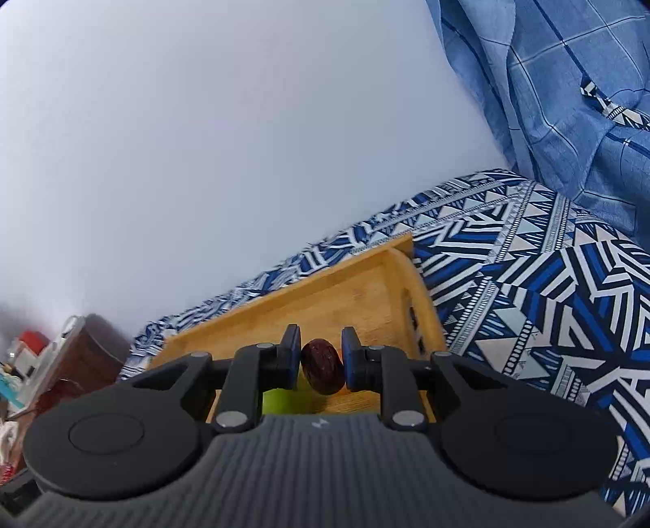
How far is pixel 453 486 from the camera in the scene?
3.6 cm

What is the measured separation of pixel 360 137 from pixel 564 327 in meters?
0.38

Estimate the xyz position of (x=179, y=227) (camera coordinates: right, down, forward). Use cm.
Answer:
(-25.2, -5.6, 50.1)

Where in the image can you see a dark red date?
[322,366]

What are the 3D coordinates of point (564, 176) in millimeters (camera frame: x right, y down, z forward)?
(335, -113, 307)

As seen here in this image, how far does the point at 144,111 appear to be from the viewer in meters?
0.39

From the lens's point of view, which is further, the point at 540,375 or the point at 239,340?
the point at 239,340

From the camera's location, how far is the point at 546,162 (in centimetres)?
32.6

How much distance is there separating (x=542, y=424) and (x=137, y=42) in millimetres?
585

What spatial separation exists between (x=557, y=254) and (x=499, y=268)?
6.0 cm

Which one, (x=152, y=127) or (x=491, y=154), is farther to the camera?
(x=491, y=154)

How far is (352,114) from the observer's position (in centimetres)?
42.2

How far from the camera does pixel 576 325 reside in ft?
0.51

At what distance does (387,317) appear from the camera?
252 mm

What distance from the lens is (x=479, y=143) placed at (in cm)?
44.6

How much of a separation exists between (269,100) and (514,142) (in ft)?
1.30

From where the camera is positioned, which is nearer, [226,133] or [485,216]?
[485,216]

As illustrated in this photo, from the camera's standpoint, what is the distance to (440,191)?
41.7 centimetres
